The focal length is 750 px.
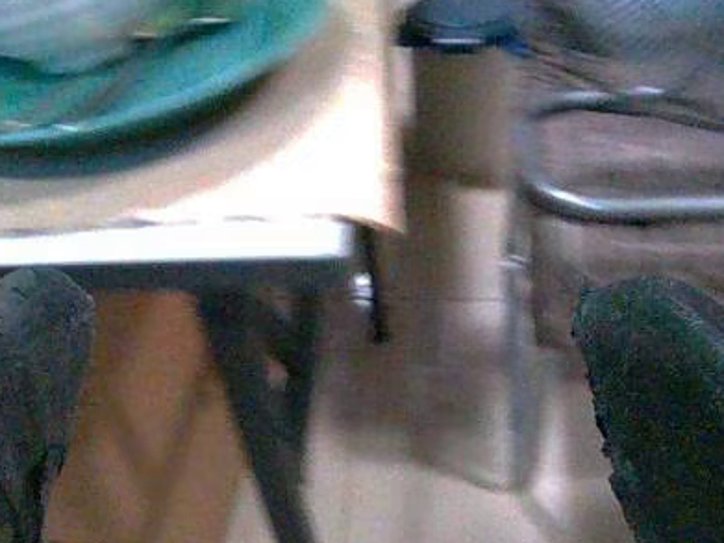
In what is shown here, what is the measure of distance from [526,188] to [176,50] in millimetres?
442

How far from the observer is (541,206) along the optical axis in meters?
0.71

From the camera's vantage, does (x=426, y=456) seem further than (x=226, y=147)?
Yes

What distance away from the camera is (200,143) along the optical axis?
0.31 m

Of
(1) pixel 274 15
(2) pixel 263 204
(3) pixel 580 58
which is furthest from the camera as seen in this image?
(3) pixel 580 58

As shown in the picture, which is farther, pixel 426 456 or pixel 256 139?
pixel 426 456

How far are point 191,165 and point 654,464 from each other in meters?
0.24

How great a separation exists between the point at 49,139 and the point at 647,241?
1.748 ft

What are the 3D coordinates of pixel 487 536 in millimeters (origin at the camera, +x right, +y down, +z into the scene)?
(141, 301, 881)

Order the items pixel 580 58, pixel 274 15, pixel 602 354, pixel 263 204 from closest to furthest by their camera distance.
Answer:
pixel 602 354
pixel 263 204
pixel 274 15
pixel 580 58

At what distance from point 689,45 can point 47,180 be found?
61.3 centimetres

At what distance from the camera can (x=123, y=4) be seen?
0.34m

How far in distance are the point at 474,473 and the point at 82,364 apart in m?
0.90

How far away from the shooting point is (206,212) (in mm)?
275

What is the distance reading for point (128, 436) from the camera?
0.64 meters

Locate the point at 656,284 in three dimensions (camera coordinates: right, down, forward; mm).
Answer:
(34, 1, 90)

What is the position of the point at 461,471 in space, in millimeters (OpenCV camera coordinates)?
(120, 244, 942)

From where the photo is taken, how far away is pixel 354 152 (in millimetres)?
295

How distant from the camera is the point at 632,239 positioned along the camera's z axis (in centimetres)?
66.9

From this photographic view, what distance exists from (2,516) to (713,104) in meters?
0.84

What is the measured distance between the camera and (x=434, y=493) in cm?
92.4

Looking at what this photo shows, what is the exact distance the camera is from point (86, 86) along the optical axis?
1.152ft
